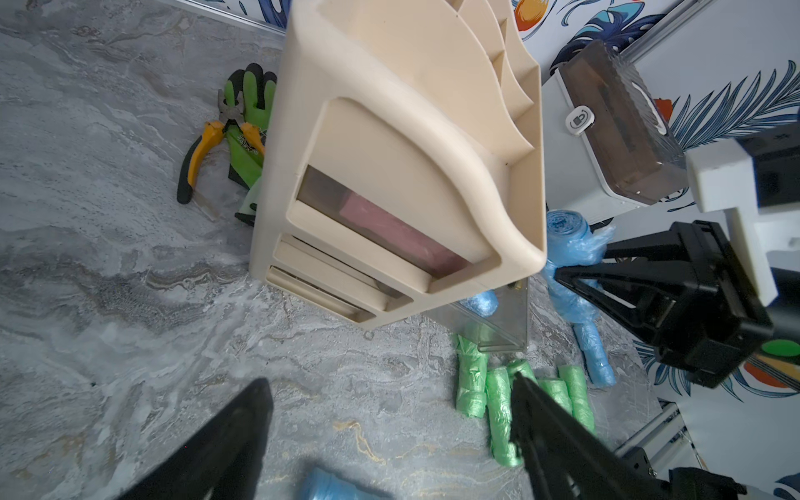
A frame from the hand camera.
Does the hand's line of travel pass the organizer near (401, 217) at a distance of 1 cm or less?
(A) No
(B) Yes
(A) No
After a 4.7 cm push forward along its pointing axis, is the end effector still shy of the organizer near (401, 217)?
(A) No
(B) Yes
(B) Yes
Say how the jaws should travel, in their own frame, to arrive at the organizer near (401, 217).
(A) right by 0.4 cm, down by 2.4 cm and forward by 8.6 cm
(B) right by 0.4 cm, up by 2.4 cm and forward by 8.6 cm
(B) right by 0.4 cm, up by 2.4 cm and forward by 8.6 cm
